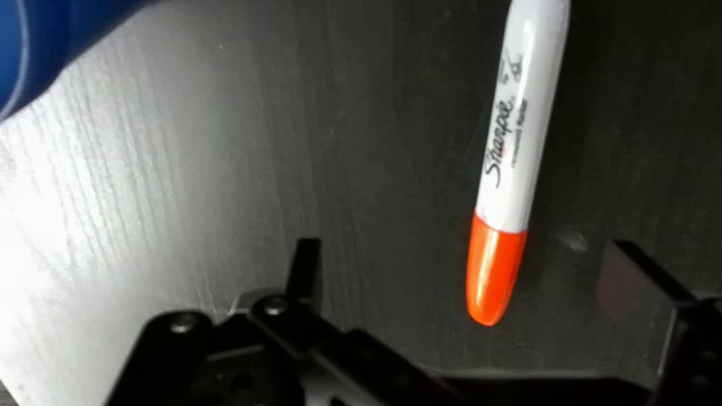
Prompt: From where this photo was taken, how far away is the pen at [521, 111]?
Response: ~16.6 cm

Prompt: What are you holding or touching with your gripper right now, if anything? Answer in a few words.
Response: Nothing

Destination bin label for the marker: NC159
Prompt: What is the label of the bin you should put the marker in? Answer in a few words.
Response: NC159

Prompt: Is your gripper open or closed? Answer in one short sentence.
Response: Your gripper is open.

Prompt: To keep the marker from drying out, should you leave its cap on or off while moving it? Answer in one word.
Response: On

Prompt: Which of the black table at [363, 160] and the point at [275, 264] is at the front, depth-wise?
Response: the black table at [363, 160]

